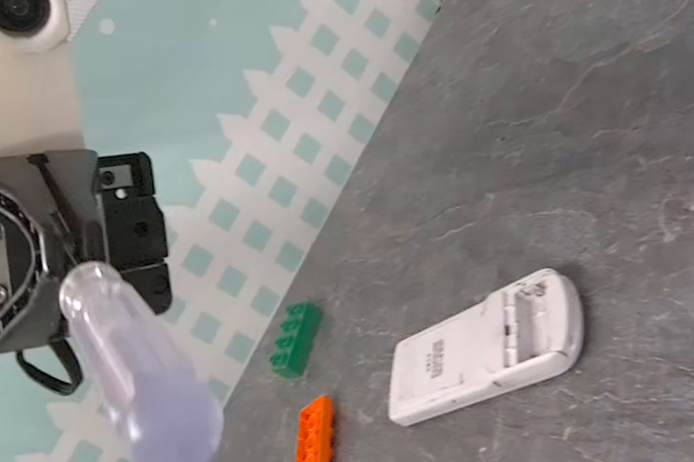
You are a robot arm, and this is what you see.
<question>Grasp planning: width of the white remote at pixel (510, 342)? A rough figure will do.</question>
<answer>0.06 meters, roughly.</answer>
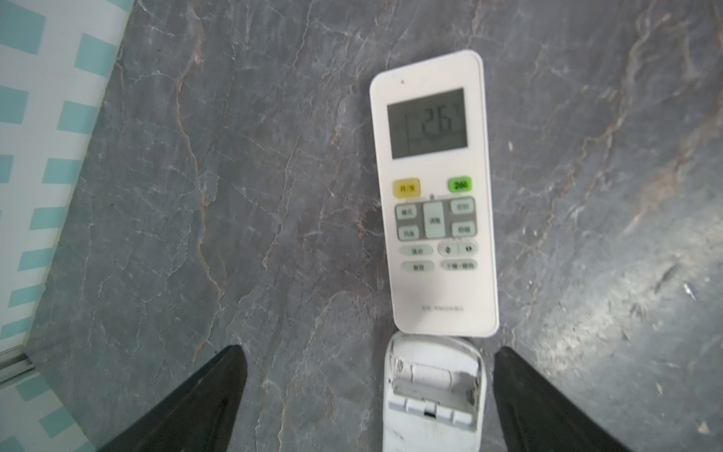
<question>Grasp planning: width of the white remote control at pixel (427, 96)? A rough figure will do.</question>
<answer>0.05 meters, roughly.</answer>
